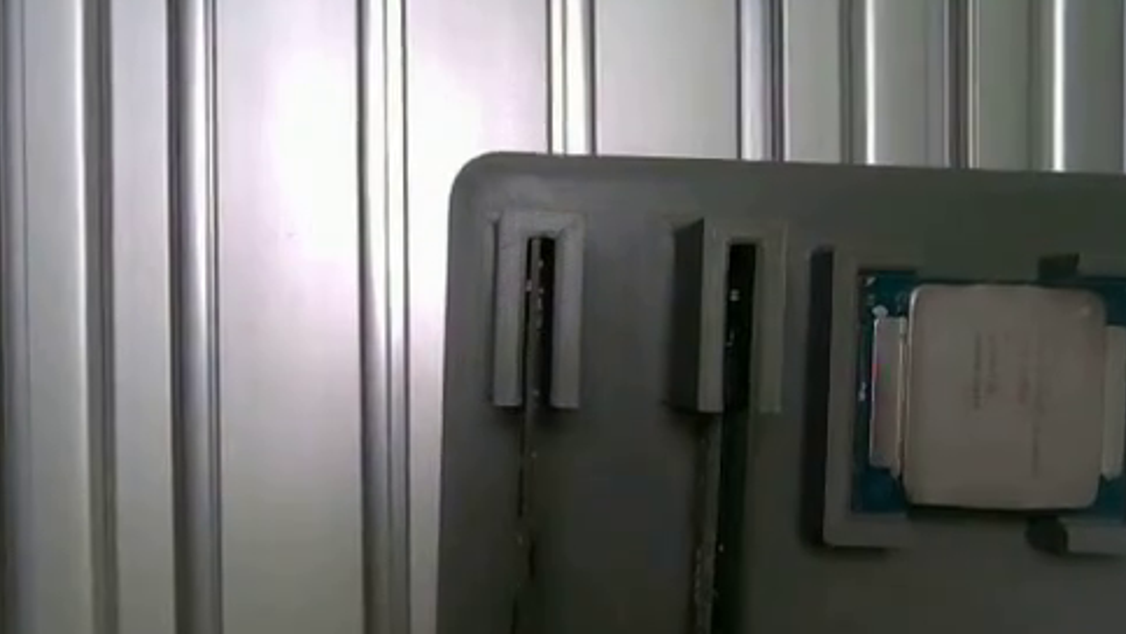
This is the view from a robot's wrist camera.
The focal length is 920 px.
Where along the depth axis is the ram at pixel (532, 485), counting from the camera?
182 mm
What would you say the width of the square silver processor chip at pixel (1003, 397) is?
40 mm
